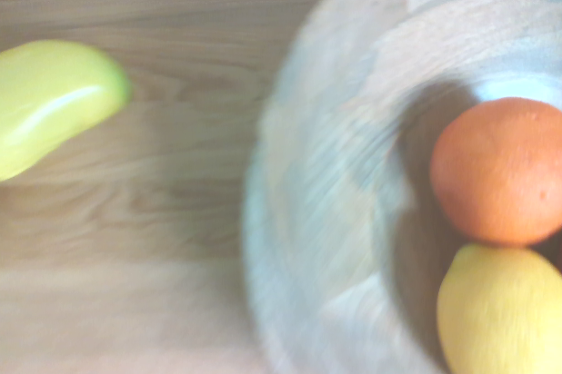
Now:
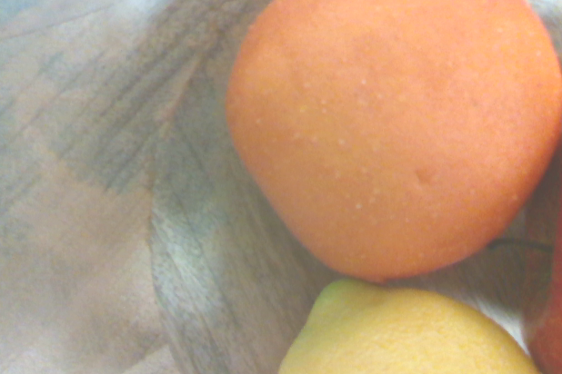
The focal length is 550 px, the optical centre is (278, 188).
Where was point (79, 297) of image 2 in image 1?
[339, 241]
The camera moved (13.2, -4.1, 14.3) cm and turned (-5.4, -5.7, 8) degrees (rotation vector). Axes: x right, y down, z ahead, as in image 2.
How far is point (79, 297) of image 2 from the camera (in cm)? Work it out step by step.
Match in image 1: (339, 241)
Lens distortion: small
With the camera's turn undone = (339, 241) rotated by (5.4, 5.7, -8) degrees = (398, 177)
Disparity in x = 398 - 79 = 319 px
Pixels from centre = 398 - 278 = 120 px
Depth = (focal length × move right - pixels from centre × move ahead) / disparity = (550 × 13.2 - 120 × 14.3) / 319 = (7260 - 1716) / 319 = 5544 / 319 = 17.4 cm
